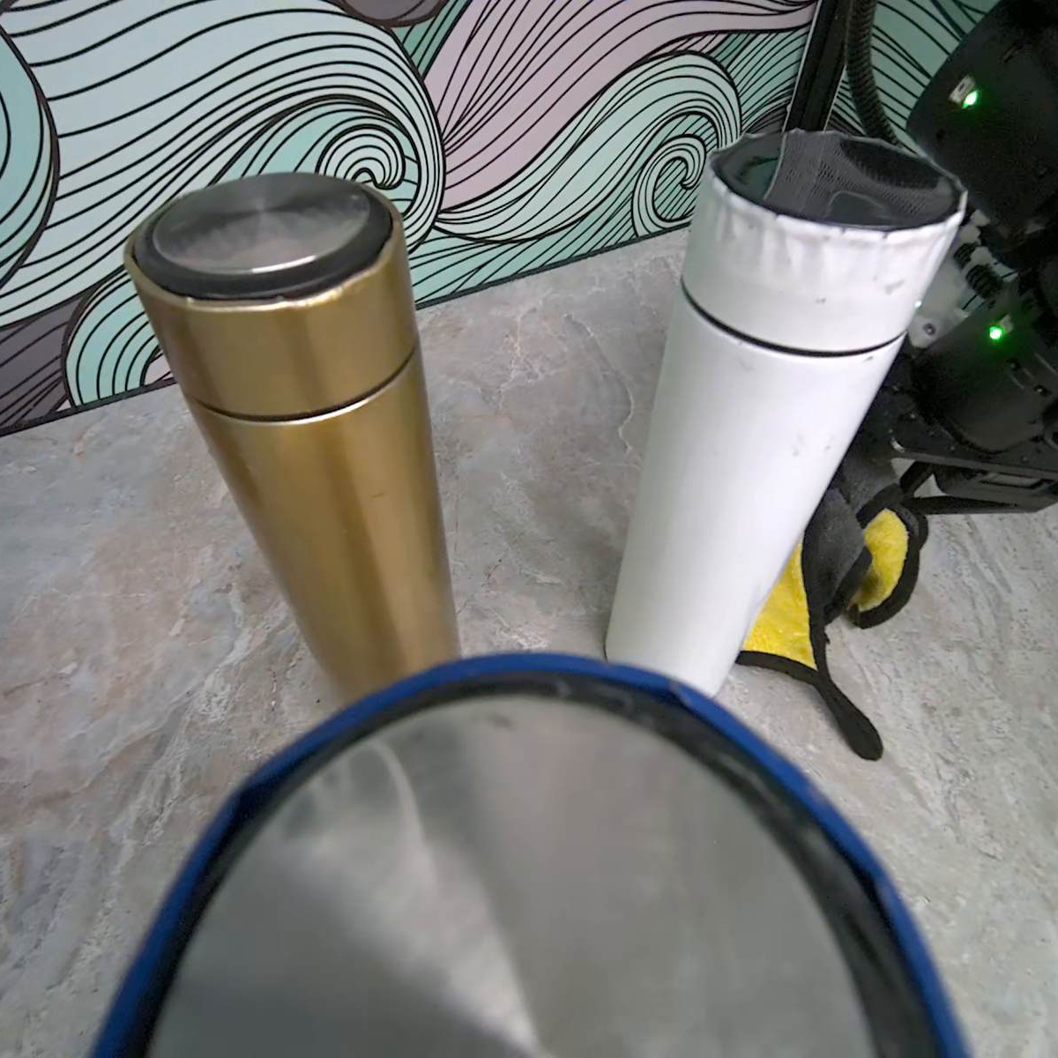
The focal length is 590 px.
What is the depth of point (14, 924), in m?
0.247
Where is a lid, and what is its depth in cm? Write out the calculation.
Position in the image: (276, 233)
Edge pixels: (135, 243), (391, 229)
Apparent size = √((391 - 135)² + (243 - 229)²) = 256 px
True size ≈ 5.7 cm
Distance = focal length · true size / apparent size = 590 · 5.7 / 256 = 13.1 cm
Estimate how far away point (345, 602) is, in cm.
20.0
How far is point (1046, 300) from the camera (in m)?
0.217
